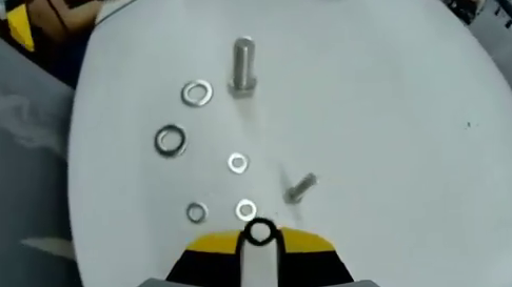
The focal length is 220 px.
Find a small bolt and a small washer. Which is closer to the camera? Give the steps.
Small bolt: pixel (294, 193), depth ≈ 18.2 cm
Small washer: pixel (194, 102), depth ≈ 23.9 cm
Compare the depths: 18.2 < 23.9
Answer: small bolt
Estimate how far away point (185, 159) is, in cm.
20.8
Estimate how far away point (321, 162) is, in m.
0.215
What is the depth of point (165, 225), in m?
0.178
